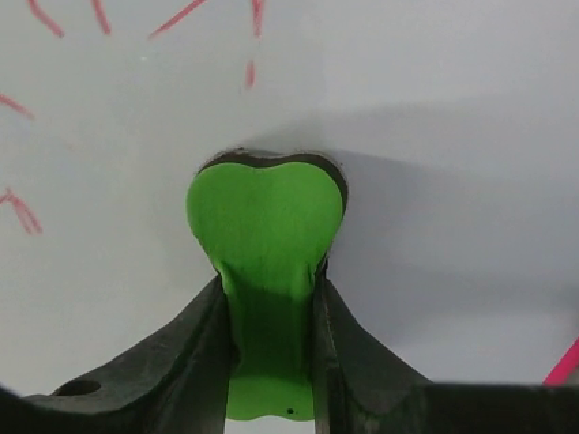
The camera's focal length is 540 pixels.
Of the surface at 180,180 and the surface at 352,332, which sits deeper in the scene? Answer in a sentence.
As for the surface at 180,180 and the surface at 352,332, the farther away is the surface at 180,180.

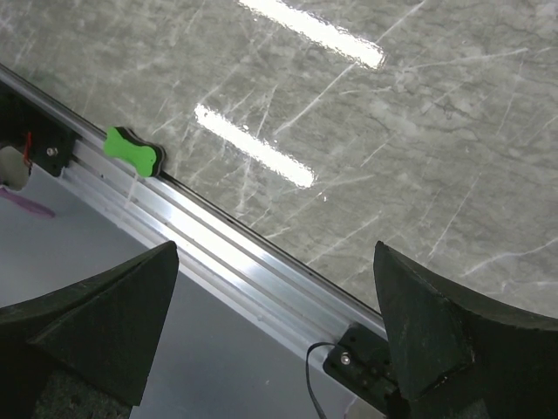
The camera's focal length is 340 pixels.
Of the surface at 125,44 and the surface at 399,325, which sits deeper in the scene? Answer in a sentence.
As for the surface at 125,44 and the surface at 399,325, the farther away is the surface at 125,44.

